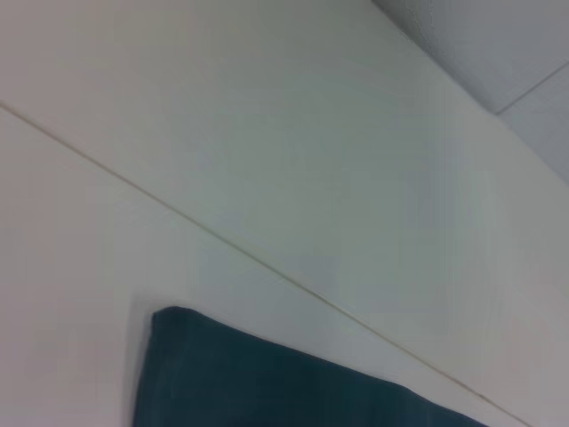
### How far apart are the spot at pixel x=67, y=392 and the spot at pixel x=156, y=83 in real space, point to point? Reply in plain English.
Approximately 21.2cm.

### Camera-wise, the spot at pixel x=192, y=358 or the spot at pixel x=292, y=361, which is closer? Reply in plain English.
The spot at pixel x=192, y=358 is closer to the camera.

### Relative to the camera, is the spot at pixel x=67, y=392 nearer than the spot at pixel x=377, y=316?
yes

### I'd like the distance from the camera to the spot at pixel x=208, y=154. Reply in plain English.
The spot at pixel x=208, y=154 sits about 35.5cm away.

### Guess how far the spot at pixel x=74, y=65 is from the lens. Reply in plain English.
31.5cm, roughly.

### In this photo, does the spot at pixel x=156, y=83 lie less than 80cm from the point the shot was taken from?
yes

